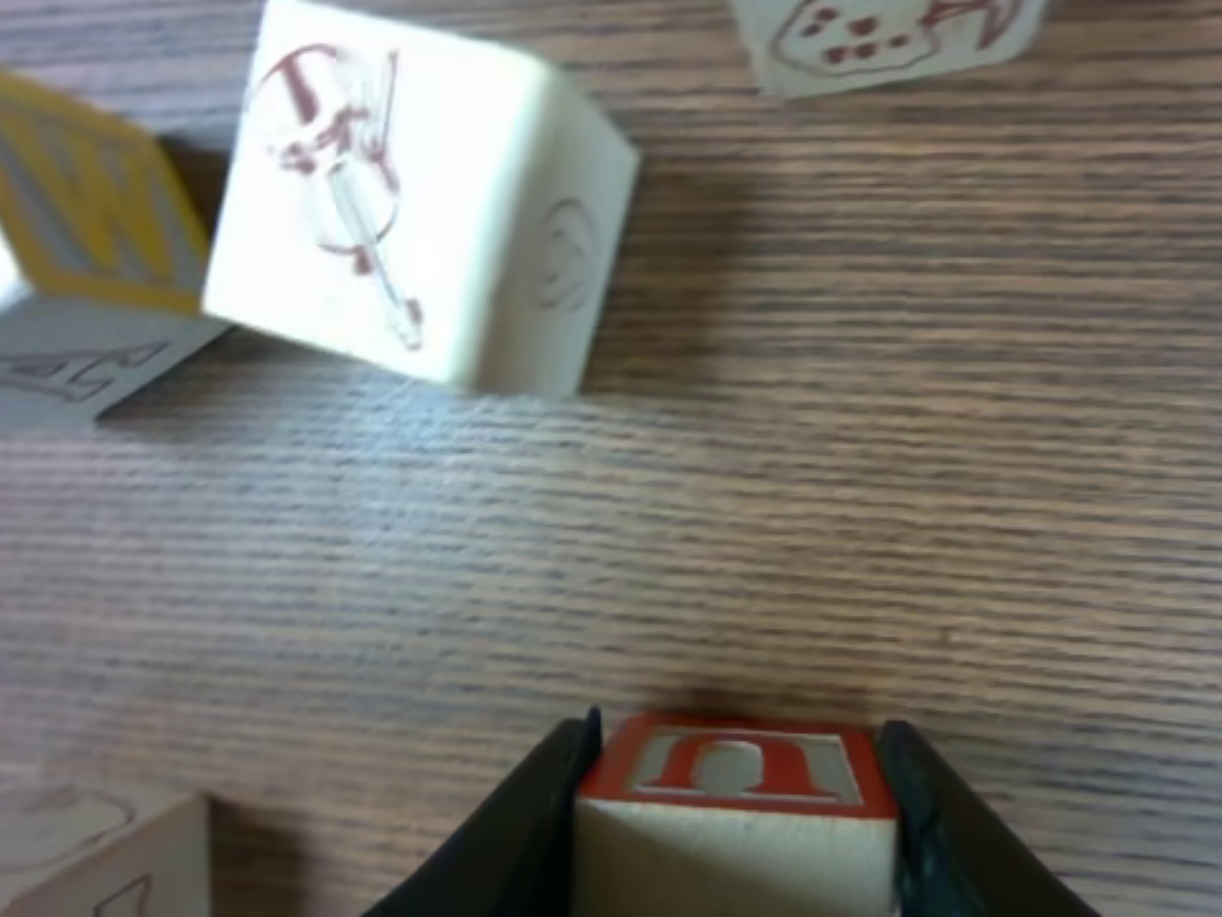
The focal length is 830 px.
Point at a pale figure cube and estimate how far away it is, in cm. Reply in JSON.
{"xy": [67, 238], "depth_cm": 8.8}
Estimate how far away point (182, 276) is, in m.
0.101
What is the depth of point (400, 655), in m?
0.109
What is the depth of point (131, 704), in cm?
11.6
